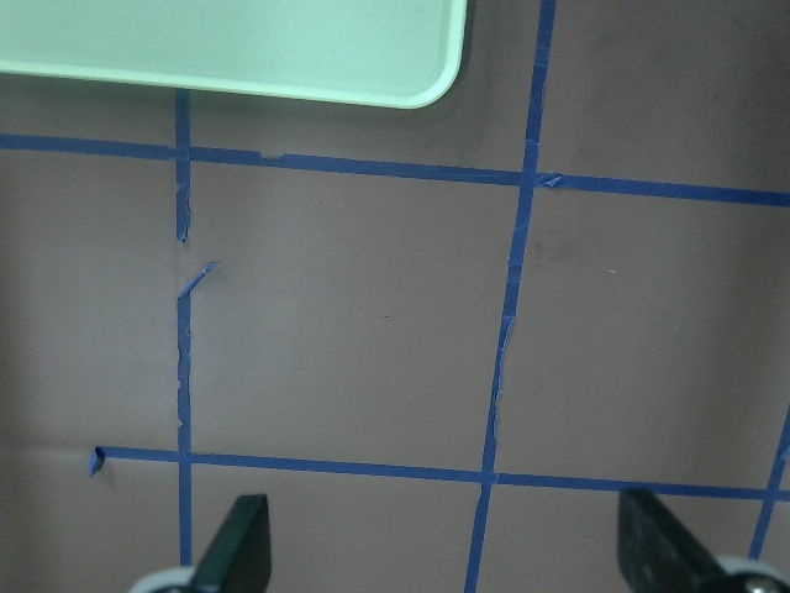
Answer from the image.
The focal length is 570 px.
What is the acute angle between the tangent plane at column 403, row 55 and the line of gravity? 90°.
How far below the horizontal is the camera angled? 76°.
